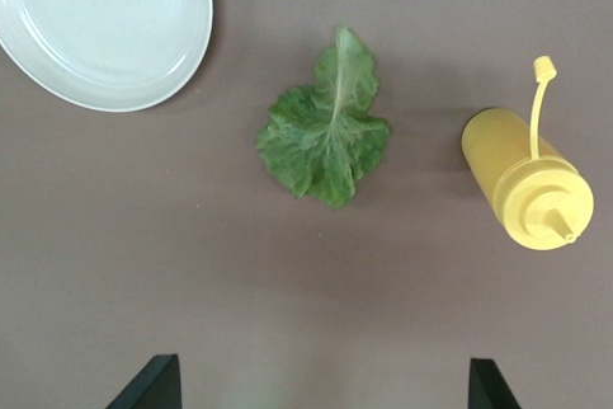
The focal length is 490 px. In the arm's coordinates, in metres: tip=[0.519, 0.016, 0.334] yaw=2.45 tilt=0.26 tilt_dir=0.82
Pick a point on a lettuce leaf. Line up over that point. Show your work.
Lettuce leaf: pixel (321, 144)
Going straight down, the gripper lands at: (351, 130)
Gap right in the image ≈ -0.029 m
Gap up in the image ≈ -0.014 m
Image right, in the arm's axes = (cos(yaw), sin(yaw)) = (cos(2.45), sin(2.45)) = (-0.770, 0.638)
Image up, in the arm's axes = (-sin(yaw), cos(yaw)) = (-0.638, -0.770)
Move = gap right * image right + gap up * image up = -0.029 * (-0.770, 0.638) + (-0.014) * (-0.638, -0.770) = (0.031, -0.008) m
Goal = tip + move = (0.519, 0.016) + (0.031, -0.008) = (0.550, 0.008) m
Length of the move = sqrt(0.031^2 + (-0.008)^2) = 0.032 m
Already lined up (within 0.02 m)? 0.032 >= 0.02, so no
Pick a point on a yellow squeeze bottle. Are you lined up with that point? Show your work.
Yellow squeeze bottle: pixel (541, 198)
Going straight down, the gripper lands at: (351, 130)
Gap right in the image ≈ 0.128 m
Gap up in the image ≈ -0.008 m
Image right, in the arm's axes = (cos(yaw), sin(yaw)) = (cos(2.45), sin(2.45)) = (-0.770, 0.638)
Image up, in the arm's axes = (-sin(yaw), cos(yaw)) = (-0.638, -0.770)
Move = gap right * image right + gap up * image up = 0.128 * (-0.770, 0.638) + (-0.008) * (-0.638, -0.770) = (-0.093, 0.088) m
Goal = tip + move = (0.519, 0.016) + (-0.093, 0.088) = (0.426, 0.104) m
Length of the move = sqrt((-0.093)^2 + 0.088^2) = 0.128 m
Lined up (within 0.02 m)? 0.128 >= 0.02, so no
